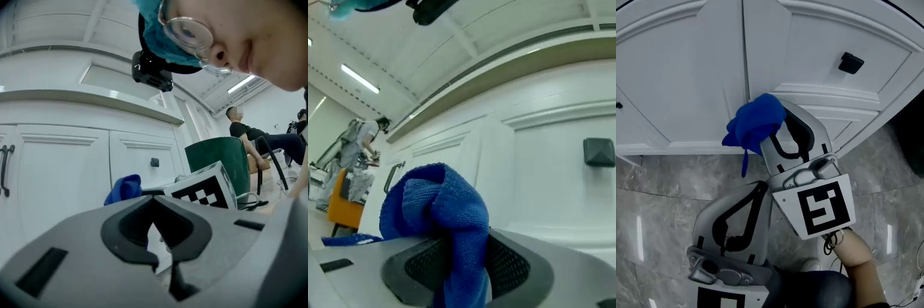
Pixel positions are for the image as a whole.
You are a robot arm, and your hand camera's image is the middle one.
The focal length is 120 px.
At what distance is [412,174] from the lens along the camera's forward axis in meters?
0.101

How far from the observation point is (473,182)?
6.34 inches

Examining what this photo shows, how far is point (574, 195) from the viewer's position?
0.272 feet

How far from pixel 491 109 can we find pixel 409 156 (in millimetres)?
285

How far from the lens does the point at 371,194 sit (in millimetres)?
530

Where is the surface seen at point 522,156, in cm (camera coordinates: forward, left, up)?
(13.8, -7.3, -0.3)

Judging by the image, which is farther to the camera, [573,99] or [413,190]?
[573,99]

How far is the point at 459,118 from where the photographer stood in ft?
0.916

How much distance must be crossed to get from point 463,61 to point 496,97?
2.495 meters

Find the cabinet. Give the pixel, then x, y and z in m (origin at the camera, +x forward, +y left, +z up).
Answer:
(558, 175), at (0.102, -0.100, -0.020)

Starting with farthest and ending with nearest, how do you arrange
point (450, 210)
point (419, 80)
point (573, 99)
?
1. point (419, 80)
2. point (573, 99)
3. point (450, 210)

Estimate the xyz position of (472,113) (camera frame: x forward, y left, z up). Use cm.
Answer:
(25.5, -2.1, 8.8)

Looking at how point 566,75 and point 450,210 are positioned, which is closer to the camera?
point 450,210

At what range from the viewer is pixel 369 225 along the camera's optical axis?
14.72 inches

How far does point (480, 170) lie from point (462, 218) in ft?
0.299

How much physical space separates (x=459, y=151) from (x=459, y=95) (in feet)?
0.567

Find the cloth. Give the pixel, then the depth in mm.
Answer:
(442, 222), 77 mm

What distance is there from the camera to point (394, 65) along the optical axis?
2.357 metres

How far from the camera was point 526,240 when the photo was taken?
6.4cm
